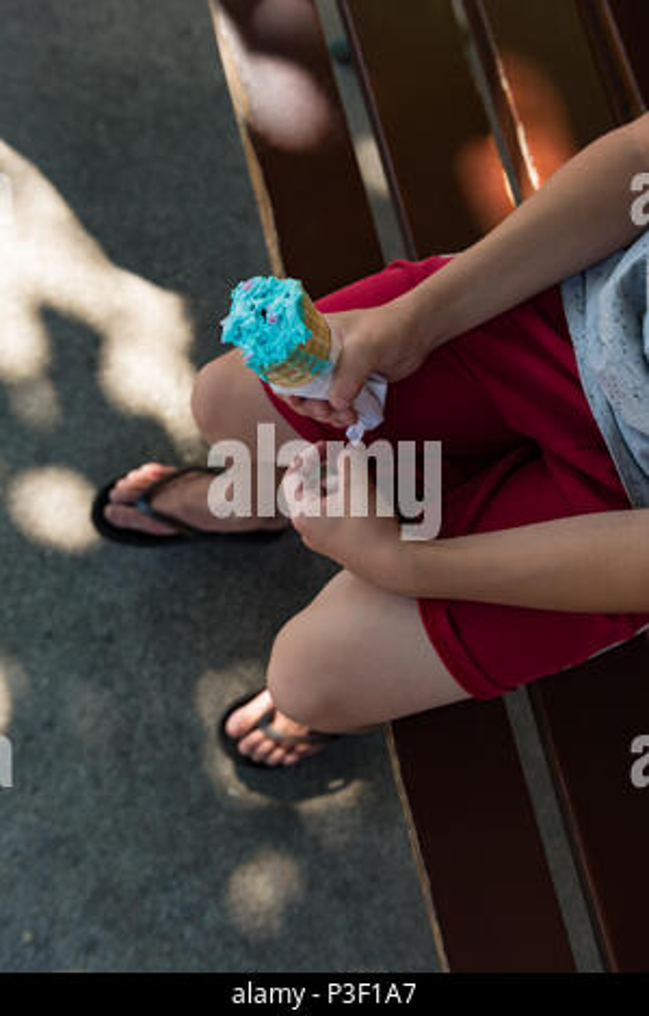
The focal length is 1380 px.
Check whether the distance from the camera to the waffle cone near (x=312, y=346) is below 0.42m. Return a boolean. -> false
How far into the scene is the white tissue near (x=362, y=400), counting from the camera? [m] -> about 1.073m
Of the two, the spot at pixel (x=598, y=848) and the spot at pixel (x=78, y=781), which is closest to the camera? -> the spot at pixel (x=598, y=848)
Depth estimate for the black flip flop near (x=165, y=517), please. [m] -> about 1.406m
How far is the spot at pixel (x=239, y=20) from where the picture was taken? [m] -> about 1.259m
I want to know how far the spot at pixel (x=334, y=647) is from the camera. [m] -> about 1.071m
